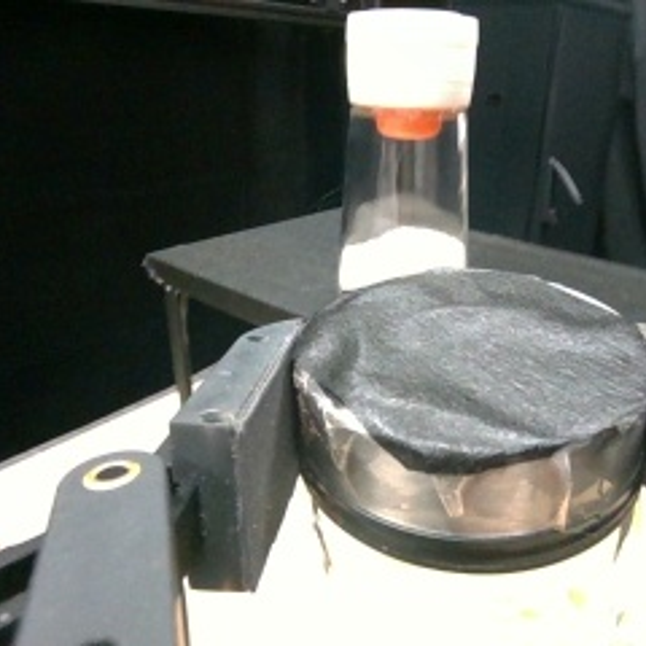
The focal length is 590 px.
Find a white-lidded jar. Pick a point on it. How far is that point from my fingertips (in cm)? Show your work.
Where the fingertips would meet: pixel (459, 356), depth ≈ 11.2 cm
White-lidded jar: pixel (413, 47), depth ≈ 23.1 cm
Ahead = object depth - fingertip depth = 23.1 - 11.2 = 11.9 cm
Right of the fingertips ≈ -0.9 cm
Down from the fingertips ≈ -11.6 cm
Distance = √(ahead² + right² + down²) = √(11.9² + (-0.9)² + (-11.6)²) = 16.6 cm
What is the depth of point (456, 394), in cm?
6.9
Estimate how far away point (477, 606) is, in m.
0.067
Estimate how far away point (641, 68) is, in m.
2.051
